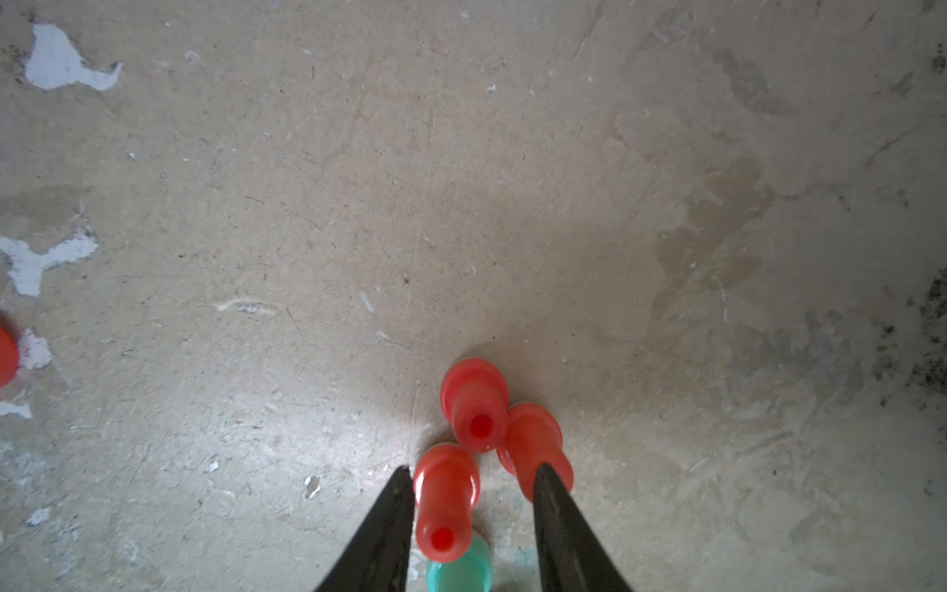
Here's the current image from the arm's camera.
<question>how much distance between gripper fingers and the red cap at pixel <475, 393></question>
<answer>About 2.6cm.</answer>
